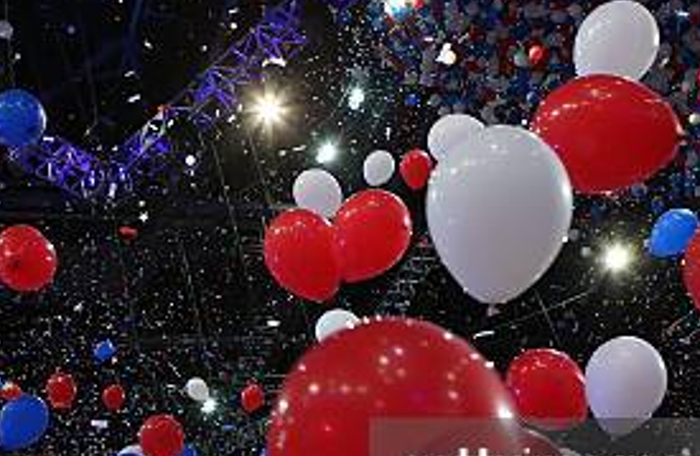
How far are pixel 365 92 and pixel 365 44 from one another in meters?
0.44

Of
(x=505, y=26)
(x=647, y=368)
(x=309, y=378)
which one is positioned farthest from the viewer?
(x=505, y=26)

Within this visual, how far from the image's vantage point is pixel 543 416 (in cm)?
328

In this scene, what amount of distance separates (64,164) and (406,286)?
2813mm

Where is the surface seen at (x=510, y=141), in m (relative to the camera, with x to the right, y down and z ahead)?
(0.34, -0.18, 2.35)

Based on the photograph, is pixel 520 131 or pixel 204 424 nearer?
pixel 520 131

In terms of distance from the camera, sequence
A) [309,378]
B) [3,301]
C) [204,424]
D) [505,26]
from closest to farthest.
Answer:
[309,378], [505,26], [3,301], [204,424]

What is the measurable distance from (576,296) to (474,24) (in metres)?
3.65

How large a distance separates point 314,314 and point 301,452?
658cm

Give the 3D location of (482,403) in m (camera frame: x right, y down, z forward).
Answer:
(0.25, 0.33, 2.01)

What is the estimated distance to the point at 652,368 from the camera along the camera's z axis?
3.36 m

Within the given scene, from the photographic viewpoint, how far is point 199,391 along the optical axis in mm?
5915

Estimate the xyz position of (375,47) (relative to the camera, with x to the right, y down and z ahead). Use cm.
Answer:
(13, -97, 588)

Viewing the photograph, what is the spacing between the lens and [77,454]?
909cm

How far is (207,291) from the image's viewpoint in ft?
26.3

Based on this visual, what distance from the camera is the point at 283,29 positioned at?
5545mm

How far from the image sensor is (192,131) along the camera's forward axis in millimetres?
6076

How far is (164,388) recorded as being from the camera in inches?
325

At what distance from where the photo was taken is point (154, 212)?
22.7 ft

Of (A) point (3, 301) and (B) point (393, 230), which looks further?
(A) point (3, 301)

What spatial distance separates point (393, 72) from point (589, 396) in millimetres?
2981

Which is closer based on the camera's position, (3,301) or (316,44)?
(316,44)

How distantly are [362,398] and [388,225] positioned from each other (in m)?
1.54
